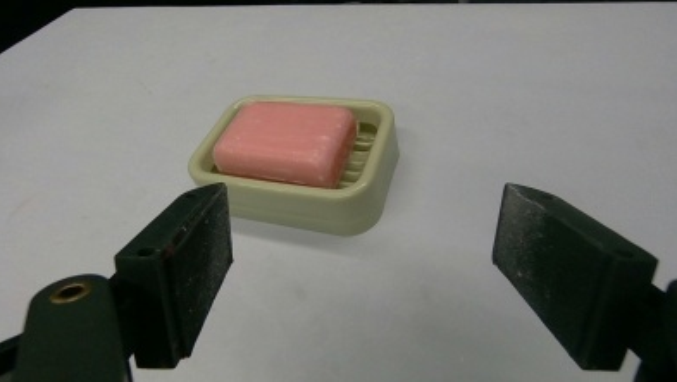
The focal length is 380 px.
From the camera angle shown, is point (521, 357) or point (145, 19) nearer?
point (521, 357)

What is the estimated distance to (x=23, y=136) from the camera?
358 millimetres

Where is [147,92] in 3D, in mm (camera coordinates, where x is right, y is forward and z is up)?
(-192, 371, 99)

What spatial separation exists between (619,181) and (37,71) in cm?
59.9

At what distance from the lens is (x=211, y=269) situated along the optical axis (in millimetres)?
84

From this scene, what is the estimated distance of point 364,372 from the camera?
16.9 centimetres

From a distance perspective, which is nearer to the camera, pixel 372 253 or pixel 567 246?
pixel 567 246

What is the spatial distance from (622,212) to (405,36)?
9.23 inches

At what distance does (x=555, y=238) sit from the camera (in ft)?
0.259

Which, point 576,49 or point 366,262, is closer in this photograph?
point 366,262

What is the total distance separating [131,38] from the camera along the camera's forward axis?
0.465 metres

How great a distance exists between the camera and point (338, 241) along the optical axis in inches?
8.54

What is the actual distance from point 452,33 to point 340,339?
286 millimetres

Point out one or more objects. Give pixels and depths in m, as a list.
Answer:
- pink soap [285, 143]: 0.214 m

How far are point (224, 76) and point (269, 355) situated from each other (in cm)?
27.4

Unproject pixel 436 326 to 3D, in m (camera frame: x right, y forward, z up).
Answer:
(0.046, 0.177, -0.064)

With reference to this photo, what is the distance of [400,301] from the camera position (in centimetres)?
18.8

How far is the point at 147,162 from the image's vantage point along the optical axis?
296mm
